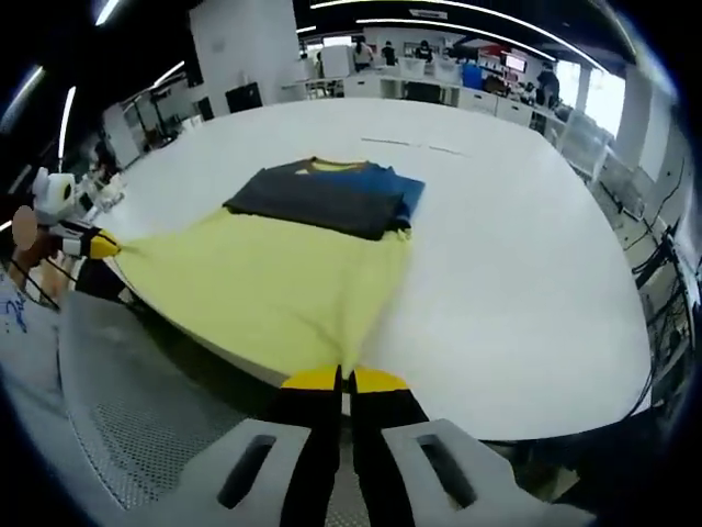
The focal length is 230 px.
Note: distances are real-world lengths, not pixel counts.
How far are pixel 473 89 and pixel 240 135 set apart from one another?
210.8cm

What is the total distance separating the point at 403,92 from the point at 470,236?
326.1 centimetres

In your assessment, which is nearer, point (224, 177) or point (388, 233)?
point (388, 233)

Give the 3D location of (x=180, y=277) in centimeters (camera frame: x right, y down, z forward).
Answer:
(-22.4, 1.7, 25.5)

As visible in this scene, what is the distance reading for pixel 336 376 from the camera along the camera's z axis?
0.324 ft

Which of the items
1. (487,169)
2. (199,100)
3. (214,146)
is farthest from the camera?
(199,100)

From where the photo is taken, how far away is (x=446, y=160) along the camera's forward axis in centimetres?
44.8

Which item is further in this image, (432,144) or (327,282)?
(432,144)

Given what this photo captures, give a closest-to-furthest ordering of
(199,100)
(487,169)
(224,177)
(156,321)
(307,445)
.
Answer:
(307,445), (156,321), (487,169), (224,177), (199,100)

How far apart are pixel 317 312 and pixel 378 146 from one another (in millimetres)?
453

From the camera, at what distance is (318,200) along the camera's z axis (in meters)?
0.35

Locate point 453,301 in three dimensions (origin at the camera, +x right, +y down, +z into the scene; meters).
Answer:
(0.120, 0.041, 0.240)

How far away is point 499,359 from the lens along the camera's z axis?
0.619ft

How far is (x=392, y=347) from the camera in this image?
21.6cm

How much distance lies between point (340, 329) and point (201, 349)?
17.1 cm

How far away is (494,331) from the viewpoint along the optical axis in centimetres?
20.9

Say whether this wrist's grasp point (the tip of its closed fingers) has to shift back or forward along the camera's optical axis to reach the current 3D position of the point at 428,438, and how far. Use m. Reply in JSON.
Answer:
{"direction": "back", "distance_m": 0.075}

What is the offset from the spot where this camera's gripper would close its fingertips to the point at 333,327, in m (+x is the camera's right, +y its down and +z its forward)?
(-0.023, 0.002, 0.079)

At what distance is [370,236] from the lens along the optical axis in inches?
11.44

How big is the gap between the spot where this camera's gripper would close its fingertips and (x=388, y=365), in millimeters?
92

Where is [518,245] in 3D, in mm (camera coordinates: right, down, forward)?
(258, -29, 280)

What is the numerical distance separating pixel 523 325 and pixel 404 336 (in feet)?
0.49

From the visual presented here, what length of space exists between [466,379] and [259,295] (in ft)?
0.75

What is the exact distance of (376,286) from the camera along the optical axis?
0.24 m

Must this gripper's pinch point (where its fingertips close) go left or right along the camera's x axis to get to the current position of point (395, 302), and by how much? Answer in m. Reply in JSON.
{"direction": "right", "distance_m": 0.042}

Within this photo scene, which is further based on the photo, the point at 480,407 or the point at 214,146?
the point at 214,146

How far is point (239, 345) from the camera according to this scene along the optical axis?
19.2cm
